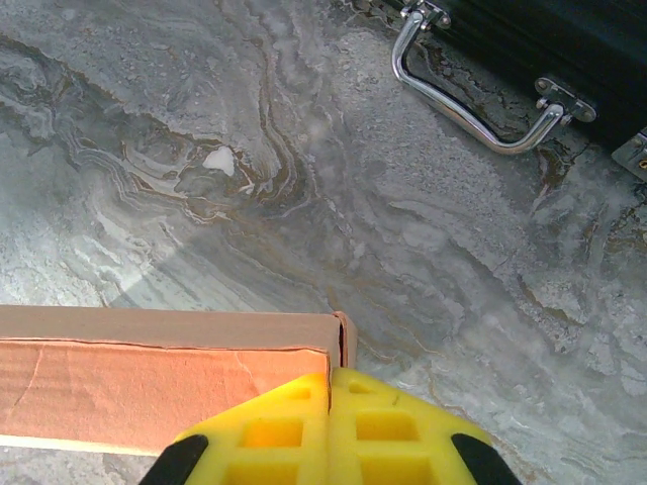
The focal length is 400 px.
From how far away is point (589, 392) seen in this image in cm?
19.6

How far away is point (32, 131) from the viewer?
269mm

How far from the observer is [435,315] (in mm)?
212

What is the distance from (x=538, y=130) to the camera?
0.211 m

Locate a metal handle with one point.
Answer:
(466, 120)

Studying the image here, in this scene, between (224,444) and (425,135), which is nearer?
(224,444)

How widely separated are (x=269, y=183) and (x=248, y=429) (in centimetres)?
18.7

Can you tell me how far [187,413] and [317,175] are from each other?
0.537 feet

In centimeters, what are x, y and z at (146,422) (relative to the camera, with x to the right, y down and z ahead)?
(-4.9, 4.9, 10.7)

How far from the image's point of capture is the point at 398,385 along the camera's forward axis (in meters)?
0.205

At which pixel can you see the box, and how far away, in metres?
(152, 389), 0.106 metres

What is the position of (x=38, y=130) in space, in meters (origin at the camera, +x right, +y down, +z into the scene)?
(-0.196, -0.077, 0.268)

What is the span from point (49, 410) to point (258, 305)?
4.73 inches

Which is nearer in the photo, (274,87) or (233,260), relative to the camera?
(233,260)

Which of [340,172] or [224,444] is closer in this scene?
[224,444]

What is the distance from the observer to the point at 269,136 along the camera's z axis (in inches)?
9.85

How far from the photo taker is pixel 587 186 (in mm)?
223

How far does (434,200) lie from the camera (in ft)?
0.752

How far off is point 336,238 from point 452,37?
0.142 meters
